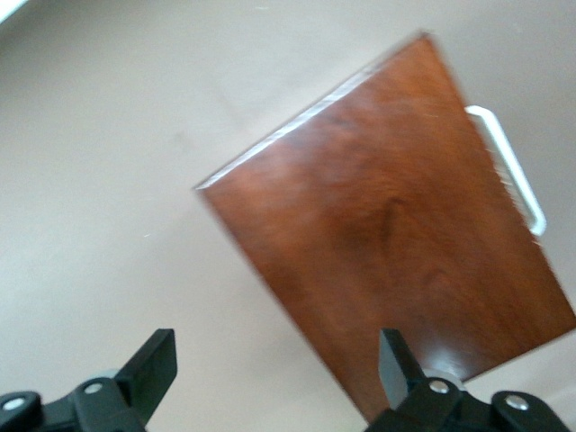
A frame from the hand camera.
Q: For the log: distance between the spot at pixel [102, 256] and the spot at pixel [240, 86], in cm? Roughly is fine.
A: Roughly 37cm
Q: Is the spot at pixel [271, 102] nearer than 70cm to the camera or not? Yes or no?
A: Yes
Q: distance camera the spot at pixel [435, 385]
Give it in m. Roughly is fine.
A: Roughly 0.11m
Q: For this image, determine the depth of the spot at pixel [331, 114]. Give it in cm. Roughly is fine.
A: Roughly 32cm
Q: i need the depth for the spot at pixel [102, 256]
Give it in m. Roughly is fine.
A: Roughly 0.60m
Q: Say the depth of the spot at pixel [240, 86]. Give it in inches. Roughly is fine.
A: Roughly 20in
